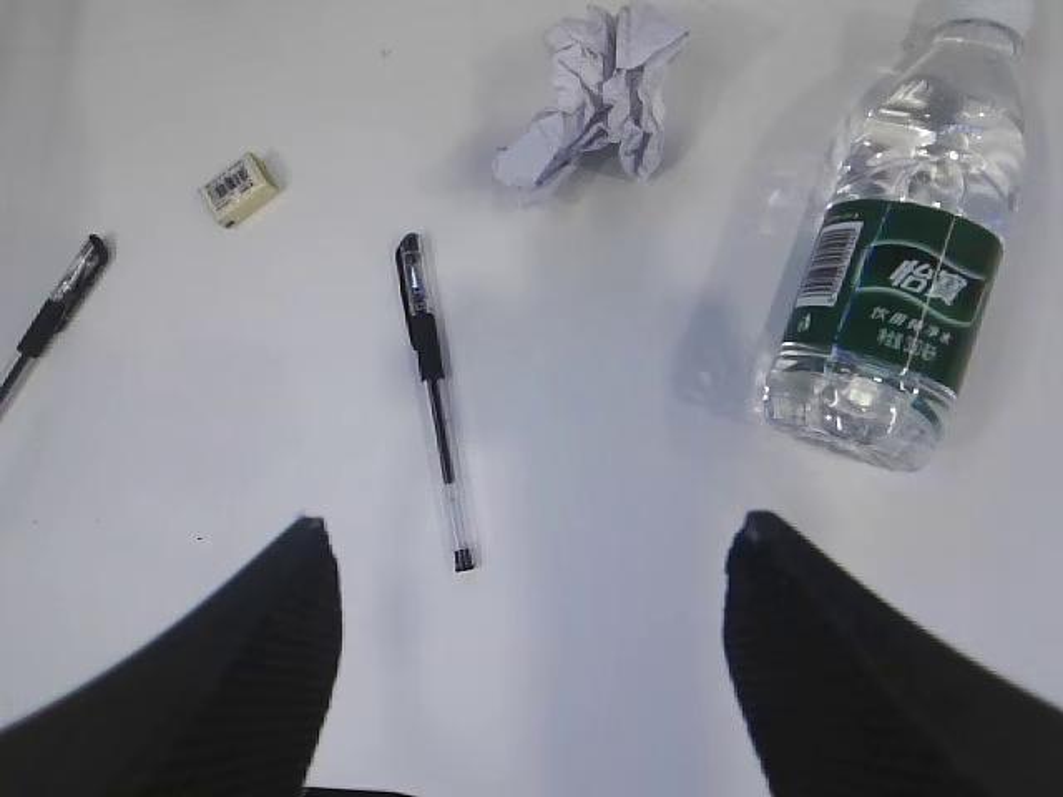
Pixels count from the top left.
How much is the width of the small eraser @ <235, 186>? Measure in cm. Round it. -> about 2 cm
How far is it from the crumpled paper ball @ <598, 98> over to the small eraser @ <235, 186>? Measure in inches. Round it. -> about 7 in
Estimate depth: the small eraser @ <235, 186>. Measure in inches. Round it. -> about 15 in
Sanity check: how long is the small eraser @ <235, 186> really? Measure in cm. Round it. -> about 3 cm
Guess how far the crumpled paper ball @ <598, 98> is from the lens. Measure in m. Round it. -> about 0.32 m
